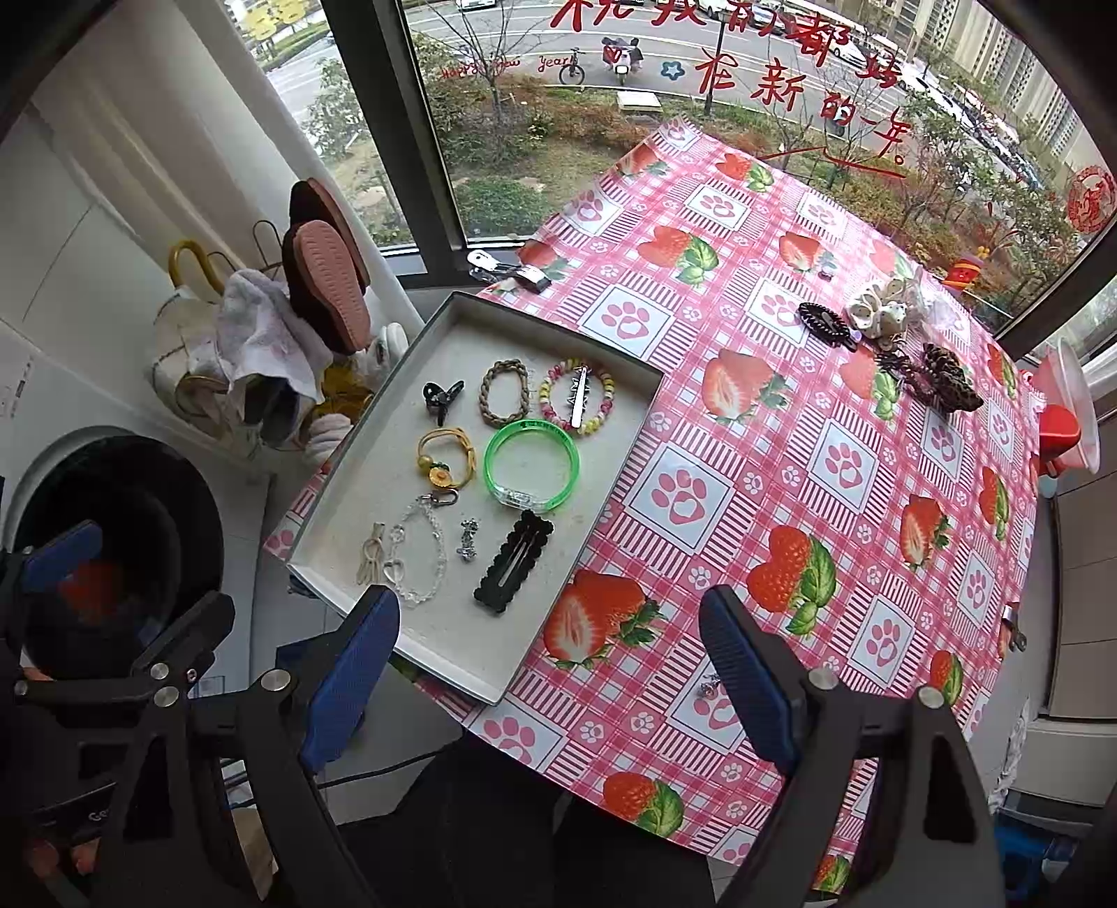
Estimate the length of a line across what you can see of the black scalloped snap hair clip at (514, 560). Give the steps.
True span ≈ 8.3 cm
Edge pixels: (486, 608), (540, 517)
Span in the image = √((540 - 486)² + (608 - 517)²) = 106 px
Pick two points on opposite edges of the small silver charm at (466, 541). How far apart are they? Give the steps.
True span ≈ 3.4 cm
Edge pixels: (465, 561), (468, 519)
Span in the image = √((468 - 465)² + (561 - 519)²) = 42 px
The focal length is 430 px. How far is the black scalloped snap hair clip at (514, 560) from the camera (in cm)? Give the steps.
Distance = focal length · true span / span in the image = 430 · 8.3 / 106 = 33.7 cm
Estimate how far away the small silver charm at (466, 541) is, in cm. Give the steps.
Distance = focal length · true span / span in the image = 430 · 3.4 / 42 = 34.8 cm
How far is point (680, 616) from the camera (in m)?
0.32
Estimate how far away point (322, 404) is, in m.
0.86
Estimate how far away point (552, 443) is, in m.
0.36
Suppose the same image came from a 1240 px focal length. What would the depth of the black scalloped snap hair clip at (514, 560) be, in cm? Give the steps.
Distance = focal length · true span / span in the image = 1240 · 8.3 / 106 = 97.1 cm
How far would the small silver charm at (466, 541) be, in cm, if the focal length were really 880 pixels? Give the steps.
Distance = focal length · true span / span in the image = 880 · 3.4 / 42 = 71.2 cm
